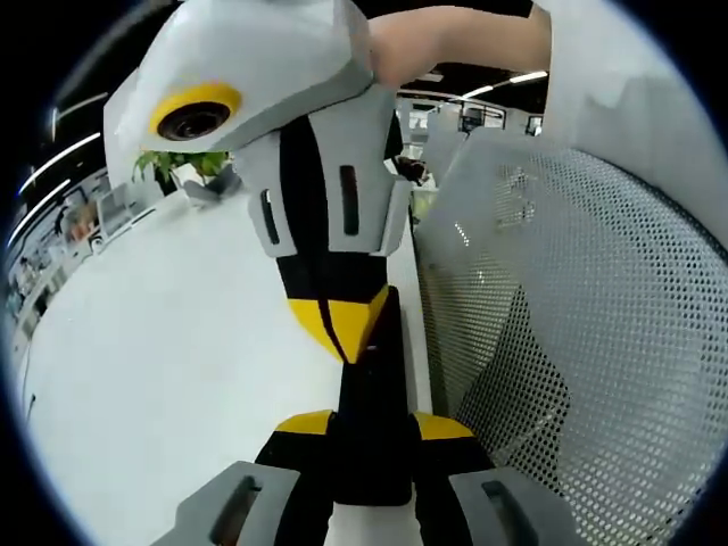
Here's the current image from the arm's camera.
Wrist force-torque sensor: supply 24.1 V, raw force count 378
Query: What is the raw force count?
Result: The raw force count is 378.
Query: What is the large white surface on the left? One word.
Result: Table
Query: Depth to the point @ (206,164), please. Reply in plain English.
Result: The depth is 44.2 cm.
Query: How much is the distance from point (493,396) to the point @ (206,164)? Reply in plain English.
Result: 73.4 cm or so.
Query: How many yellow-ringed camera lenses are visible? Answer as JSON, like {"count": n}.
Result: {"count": 1}
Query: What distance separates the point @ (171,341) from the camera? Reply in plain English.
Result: Approximately 16.0 cm.
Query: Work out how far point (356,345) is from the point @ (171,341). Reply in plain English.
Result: The distance is about 18.3 cm.
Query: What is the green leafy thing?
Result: It is a plant.
